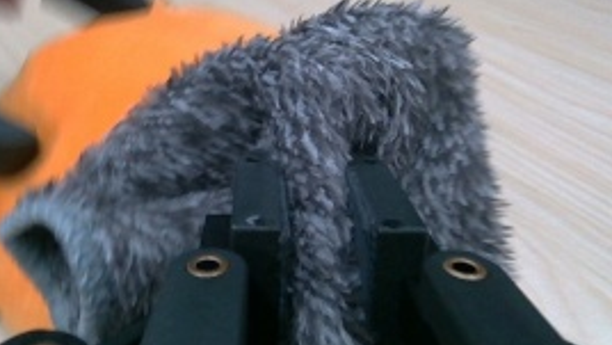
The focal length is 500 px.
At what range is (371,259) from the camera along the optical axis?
0.075 meters

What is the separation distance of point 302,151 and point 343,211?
0.040ft

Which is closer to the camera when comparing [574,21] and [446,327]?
[446,327]

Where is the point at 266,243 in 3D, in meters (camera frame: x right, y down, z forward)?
(-0.006, 0.010, 0.071)

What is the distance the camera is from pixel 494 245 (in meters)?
0.104

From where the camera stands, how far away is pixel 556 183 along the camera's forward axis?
242 millimetres

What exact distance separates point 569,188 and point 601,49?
0.463 feet

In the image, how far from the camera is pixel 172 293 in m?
0.063

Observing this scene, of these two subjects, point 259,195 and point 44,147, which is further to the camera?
point 44,147

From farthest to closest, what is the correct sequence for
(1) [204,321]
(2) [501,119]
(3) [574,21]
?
(3) [574,21]
(2) [501,119]
(1) [204,321]

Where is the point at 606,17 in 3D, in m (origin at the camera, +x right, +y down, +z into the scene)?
(0.208, -0.109, 0.362)

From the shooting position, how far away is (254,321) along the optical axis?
0.075 m

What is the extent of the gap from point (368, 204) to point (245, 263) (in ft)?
0.072

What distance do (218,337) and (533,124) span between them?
0.845ft

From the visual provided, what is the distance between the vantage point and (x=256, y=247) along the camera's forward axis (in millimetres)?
72

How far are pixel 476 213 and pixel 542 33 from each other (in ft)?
0.944

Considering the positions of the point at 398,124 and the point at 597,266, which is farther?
the point at 597,266

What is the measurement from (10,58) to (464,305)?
33.7 cm

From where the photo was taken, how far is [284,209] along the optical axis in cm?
7.8

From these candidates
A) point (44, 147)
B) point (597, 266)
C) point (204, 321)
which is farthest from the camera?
point (597, 266)

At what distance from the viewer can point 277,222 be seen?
0.237 ft

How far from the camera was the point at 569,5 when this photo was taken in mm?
373

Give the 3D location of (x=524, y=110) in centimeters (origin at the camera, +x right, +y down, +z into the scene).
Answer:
(11.8, -3.4, 28.1)
